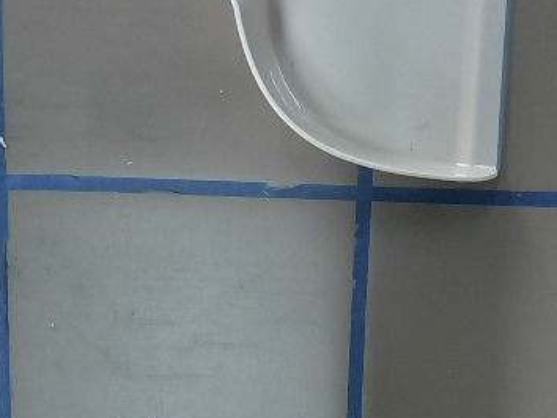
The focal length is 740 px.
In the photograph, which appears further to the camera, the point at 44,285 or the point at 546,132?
the point at 44,285

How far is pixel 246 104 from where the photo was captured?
1.559ft

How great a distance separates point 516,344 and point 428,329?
0.059 m

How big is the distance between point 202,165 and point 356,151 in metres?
0.102

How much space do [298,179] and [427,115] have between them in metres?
0.091

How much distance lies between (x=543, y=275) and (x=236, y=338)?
0.205 metres

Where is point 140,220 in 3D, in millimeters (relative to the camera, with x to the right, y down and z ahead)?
(-89, 8, 485)

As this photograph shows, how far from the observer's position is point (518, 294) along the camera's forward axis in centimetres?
46.9

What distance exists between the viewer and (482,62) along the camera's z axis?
0.458 meters

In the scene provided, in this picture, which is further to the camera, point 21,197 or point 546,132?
point 21,197

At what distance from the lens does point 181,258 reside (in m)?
0.485

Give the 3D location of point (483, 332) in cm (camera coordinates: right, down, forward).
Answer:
(13.5, 8.1, 47.2)

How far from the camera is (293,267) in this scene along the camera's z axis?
0.479 m

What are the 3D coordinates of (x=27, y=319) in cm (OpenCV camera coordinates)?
(-16.7, 7.4, 49.6)

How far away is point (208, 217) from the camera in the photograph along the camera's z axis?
1.581 ft

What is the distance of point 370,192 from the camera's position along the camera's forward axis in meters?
0.472

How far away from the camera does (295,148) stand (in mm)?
475

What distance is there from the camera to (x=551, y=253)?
0.466m

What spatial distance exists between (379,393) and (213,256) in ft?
0.469

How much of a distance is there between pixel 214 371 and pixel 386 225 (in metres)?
0.150

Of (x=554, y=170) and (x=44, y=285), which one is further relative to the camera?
(x=44, y=285)
